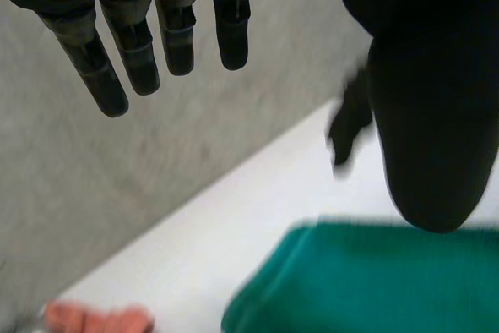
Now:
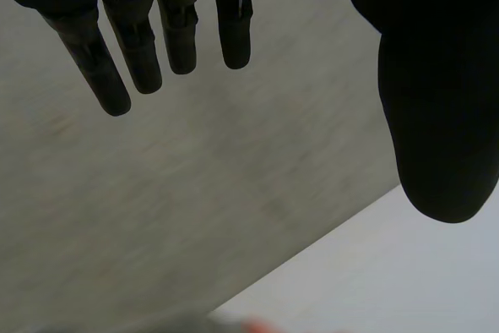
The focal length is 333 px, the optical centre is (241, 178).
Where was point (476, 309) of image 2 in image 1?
[258, 267]
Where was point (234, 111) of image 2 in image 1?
[68, 86]
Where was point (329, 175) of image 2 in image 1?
[183, 148]
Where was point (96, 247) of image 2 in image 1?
out of view
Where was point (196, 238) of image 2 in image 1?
[33, 223]
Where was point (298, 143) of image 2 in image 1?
[146, 117]
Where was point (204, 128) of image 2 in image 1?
[32, 104]
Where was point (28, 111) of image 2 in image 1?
out of view
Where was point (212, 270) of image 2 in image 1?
[56, 254]
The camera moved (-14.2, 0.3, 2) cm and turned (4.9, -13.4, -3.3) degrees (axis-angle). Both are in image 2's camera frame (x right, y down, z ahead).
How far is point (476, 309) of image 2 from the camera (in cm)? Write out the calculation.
In image 1: (258, 267)
Lens distortion: small
Without the rotation = (258, 267) rotated by (-4.9, 13.4, 3.3) degrees = (334, 306)
Disparity in x = 334 − 476 = -142 px
Pixels from centre = 334 − 241 = 93 px
Depth = (focal length × move right − pixels from centre × move ahead) / disparity = (333 × (-14.2) − 93 × 2) / (-142) = (-4728.6 − 186) / (-142) = -4914.6 / (-142) = 34.6 cm
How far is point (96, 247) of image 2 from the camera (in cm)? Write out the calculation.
In image 1: out of view, so can't triangulate
Depth by eye ≈ 54.9 cm
